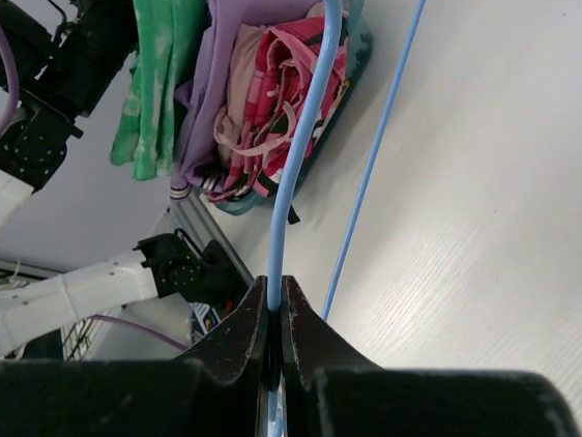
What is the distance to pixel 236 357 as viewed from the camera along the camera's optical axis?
0.251 ft

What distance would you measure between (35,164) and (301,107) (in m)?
0.286

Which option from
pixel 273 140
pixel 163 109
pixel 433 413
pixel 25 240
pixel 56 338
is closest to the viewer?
pixel 433 413

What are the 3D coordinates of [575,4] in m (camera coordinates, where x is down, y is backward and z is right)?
(-0.210, -0.402, 0.279)

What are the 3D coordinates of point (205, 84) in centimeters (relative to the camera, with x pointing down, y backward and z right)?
(-14.2, -43.2, -9.1)

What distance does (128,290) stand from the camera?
52.7cm

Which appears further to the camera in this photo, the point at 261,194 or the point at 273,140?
the point at 261,194

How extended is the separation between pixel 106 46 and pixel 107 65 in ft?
0.065

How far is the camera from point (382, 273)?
0.460m

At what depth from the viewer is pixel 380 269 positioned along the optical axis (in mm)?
464

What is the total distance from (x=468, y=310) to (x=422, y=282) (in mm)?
56

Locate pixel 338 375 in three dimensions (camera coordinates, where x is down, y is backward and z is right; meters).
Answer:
(0.013, -0.033, 0.004)

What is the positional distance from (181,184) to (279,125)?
0.161 m

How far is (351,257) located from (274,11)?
31.3cm

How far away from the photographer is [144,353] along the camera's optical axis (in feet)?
2.545

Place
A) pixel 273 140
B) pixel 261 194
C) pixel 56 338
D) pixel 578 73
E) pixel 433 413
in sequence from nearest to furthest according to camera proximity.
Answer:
1. pixel 433 413
2. pixel 578 73
3. pixel 273 140
4. pixel 261 194
5. pixel 56 338

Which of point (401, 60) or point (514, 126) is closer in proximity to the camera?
point (514, 126)

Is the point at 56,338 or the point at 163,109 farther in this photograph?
the point at 56,338

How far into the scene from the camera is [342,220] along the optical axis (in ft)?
1.727

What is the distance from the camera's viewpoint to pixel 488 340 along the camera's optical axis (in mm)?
363

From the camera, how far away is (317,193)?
57.4 centimetres

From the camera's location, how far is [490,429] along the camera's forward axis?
0.030 meters

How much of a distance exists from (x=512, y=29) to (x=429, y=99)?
107 mm
